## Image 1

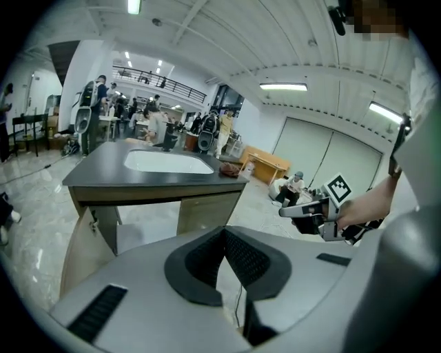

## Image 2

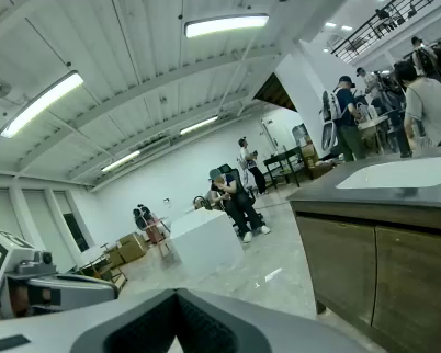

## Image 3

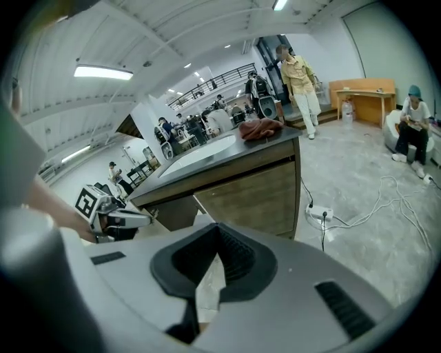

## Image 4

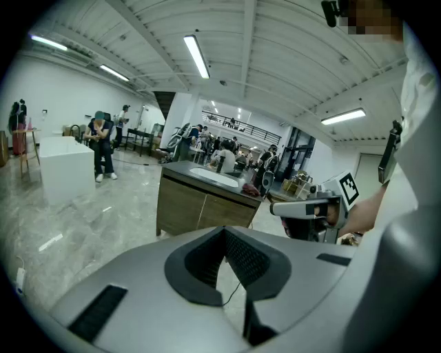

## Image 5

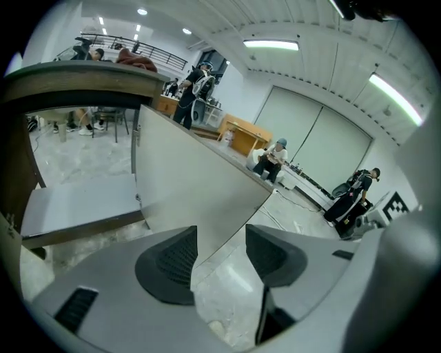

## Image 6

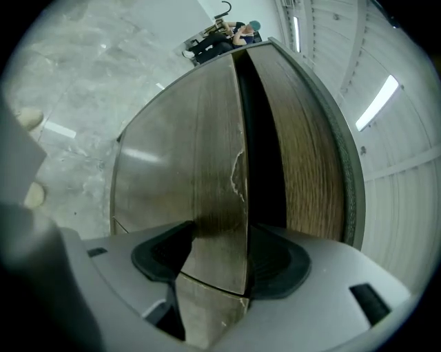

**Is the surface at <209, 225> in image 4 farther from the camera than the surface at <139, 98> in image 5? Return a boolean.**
True

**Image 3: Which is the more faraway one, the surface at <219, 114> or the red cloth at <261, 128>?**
The surface at <219, 114>.

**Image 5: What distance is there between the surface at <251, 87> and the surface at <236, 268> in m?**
4.67 meters.

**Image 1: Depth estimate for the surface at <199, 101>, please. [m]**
6.10 meters.

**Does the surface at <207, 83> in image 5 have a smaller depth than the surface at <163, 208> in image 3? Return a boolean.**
False

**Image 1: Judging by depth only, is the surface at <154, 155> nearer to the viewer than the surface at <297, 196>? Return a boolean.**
True

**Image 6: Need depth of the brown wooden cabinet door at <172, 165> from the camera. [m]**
0.12 meters.

